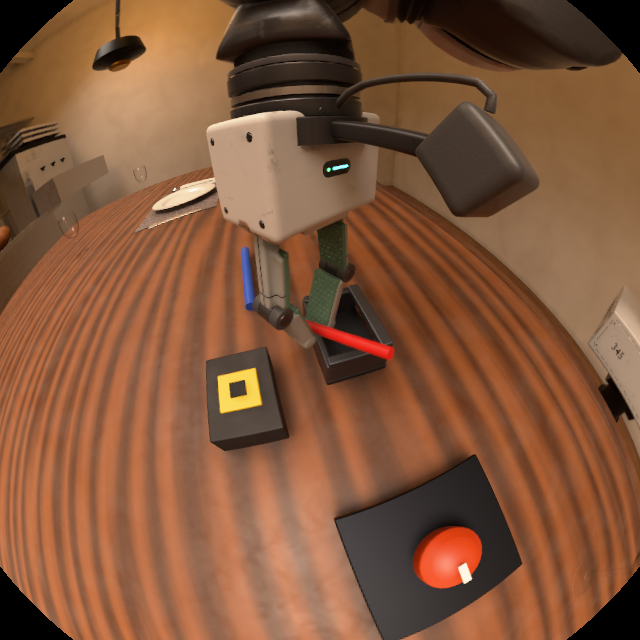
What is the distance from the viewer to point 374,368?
25.7cm

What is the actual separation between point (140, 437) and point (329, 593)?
25.0 cm

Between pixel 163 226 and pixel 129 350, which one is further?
pixel 163 226

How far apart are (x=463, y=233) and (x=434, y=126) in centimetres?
128.0

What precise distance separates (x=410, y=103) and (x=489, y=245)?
2.020 meters

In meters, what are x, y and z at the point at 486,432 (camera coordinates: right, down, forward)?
(0.180, 0.121, 0.200)

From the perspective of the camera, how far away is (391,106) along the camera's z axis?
7.220 feet

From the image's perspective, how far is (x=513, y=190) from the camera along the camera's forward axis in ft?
0.126

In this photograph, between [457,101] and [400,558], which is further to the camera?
[457,101]

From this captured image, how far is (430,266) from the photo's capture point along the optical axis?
398mm

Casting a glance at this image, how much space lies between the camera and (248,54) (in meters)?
0.051

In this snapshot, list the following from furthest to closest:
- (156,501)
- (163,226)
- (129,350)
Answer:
(163,226), (129,350), (156,501)

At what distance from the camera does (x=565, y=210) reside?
3.163 ft

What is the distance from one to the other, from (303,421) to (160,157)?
10.477 feet

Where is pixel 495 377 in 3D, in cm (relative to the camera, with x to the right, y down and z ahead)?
(22.0, 7.2, 24.4)

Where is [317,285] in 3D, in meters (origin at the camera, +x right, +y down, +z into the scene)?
(-0.002, -0.027, 0.193)

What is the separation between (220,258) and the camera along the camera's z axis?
43.1 cm

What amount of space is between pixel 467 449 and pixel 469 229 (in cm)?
252.3

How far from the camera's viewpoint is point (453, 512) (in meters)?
0.136

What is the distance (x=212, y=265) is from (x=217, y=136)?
1.218ft

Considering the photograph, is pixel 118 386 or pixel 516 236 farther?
pixel 516 236

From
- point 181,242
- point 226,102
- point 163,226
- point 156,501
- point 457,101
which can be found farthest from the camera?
point 226,102

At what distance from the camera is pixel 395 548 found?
4.84 inches
